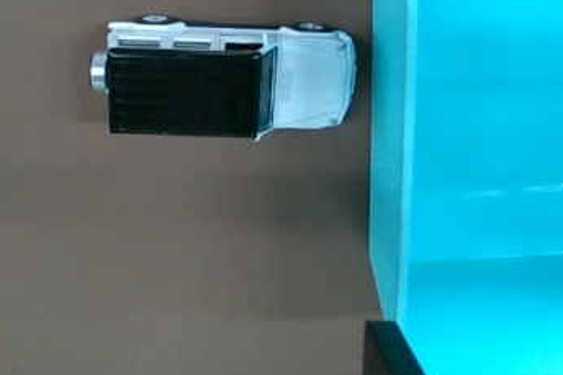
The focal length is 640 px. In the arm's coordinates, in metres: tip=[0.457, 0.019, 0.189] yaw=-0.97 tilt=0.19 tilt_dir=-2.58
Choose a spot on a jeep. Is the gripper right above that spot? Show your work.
Jeep: at (225, 79)
Going straight down, the gripper lands at: (200, 132)
Gap right in the image ≈ 0.011 m
Gap up in the image ≈ 0.026 m
Image right, in the arm's axes = (cos(yaw), sin(yaw)) = (cos(-0.97), sin(-0.97)) = (0.565, -0.825)
Image up, in the arm's axes = (-sin(yaw), cos(yaw)) = (0.825, 0.565)
Move = gap right × image right + gap up × image up = 0.011 × (0.565, -0.825) + 0.026 × (0.825, 0.565) = (0.028, 0.006) m
Target = tip + move = (0.457, 0.019) + (0.028, 0.006) = (0.485, 0.025) m
Length of the move = √(0.028² + 0.006²) = 0.029 m
Lined up (within 0.02 m)? 0.029 ≥ 0.02, so no
